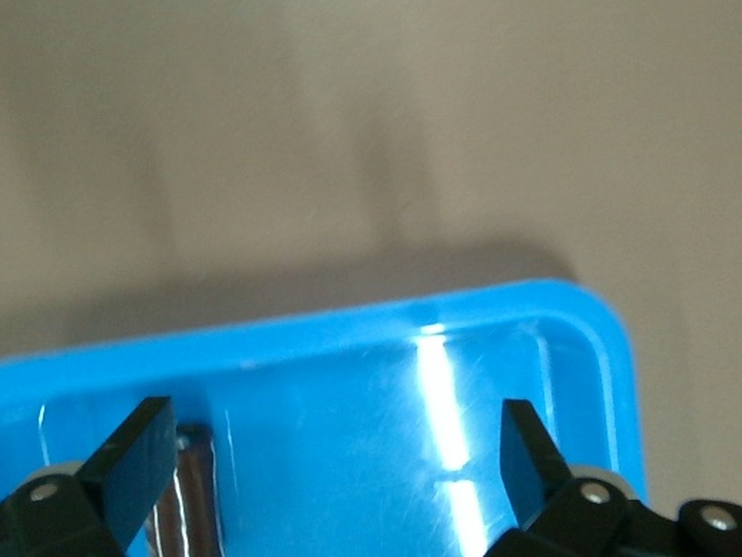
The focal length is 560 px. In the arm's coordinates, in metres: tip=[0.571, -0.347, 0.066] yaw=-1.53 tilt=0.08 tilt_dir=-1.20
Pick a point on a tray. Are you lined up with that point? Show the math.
Tray: pixel (340, 385)
Going straight down, the gripper lands at: (335, 356)
Gap right in the image ≈ 0.002 m
Gap up in the image ≈ -0.013 m
Image right, in the arm's axes = (cos(yaw), sin(yaw)) = (cos(-1.53), sin(-1.53)) = (0.041, -0.999)
Image up, in the arm's axes = (-sin(yaw), cos(yaw)) = (0.999, 0.041)
Move = gap right * image right + gap up * image up = 0.002 * (0.041, -0.999) + (-0.013) * (0.999, 0.041) = (-0.013, -0.003) m
Goal = tip + move = (0.571, -0.347) + (-0.013, -0.003) = (0.558, -0.350) m
Length of the move = sqrt((-0.013)^2 + (-0.003)^2) = 0.013 m
Lined up (within 0.02 m)? 0.013 < 0.02, so yes
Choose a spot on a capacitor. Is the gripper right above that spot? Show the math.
Capacitor: pixel (189, 501)
Going straight down, the gripper lands at: (335, 356)
Gap right in the image ≈ -0.057 m
Gap up in the image ≈ -0.047 m
Image right, in the arm's axes = (cos(yaw), sin(yaw)) = (cos(-1.53), sin(-1.53)) = (0.041, -0.999)
Image up, in the arm's axes = (-sin(yaw), cos(yaw)) = (0.999, 0.041)
Move = gap right * image right + gap up * image up = -0.057 * (0.041, -0.999) + (-0.047) * (0.999, 0.041) = (-0.049, 0.055) m
Goal = tip + move = (0.571, -0.347) + (-0.049, 0.055) = (0.522, -0.292) m
Length of the move = sqrt((-0.049)^2 + 0.055^2) = 0.074 m
Lined up (within 0.02 m)? 0.074 >= 0.02, so no
